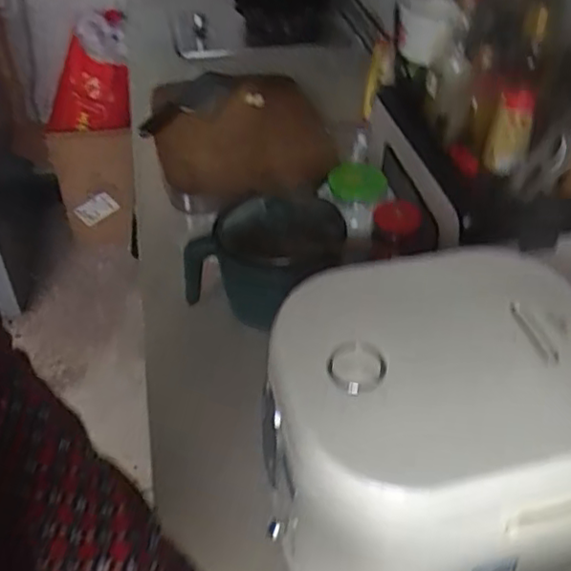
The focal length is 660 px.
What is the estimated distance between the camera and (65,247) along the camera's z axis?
2279 millimetres

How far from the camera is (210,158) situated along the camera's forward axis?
3.699 feet

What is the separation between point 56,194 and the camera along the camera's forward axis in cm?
223.7

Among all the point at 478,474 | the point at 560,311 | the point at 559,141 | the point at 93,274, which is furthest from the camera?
the point at 93,274

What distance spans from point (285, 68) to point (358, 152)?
1.225ft

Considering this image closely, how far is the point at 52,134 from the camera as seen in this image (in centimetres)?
202.6

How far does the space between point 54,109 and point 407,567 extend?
199.4 cm

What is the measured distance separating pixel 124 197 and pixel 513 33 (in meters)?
1.541

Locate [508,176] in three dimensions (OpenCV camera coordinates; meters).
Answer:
(0.263, -0.128, 0.758)

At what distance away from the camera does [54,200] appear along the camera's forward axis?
7.377 ft

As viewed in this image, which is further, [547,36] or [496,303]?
[547,36]

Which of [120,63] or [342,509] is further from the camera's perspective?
[120,63]

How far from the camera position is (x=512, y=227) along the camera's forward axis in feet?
2.681

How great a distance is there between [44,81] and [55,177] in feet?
0.998

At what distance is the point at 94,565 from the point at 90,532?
0.058 ft

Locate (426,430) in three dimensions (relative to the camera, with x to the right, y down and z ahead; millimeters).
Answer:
(105, 109, 482)

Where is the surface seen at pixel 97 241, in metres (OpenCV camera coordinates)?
(-0.618, -0.144, 2.215)

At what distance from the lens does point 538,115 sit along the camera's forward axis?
706mm

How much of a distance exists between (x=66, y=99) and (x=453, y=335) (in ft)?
5.949

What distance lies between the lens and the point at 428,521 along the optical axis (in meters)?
0.466

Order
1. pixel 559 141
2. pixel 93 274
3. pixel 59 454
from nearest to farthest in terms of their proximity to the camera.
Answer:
1. pixel 59 454
2. pixel 559 141
3. pixel 93 274

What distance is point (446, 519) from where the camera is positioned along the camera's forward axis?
467 mm
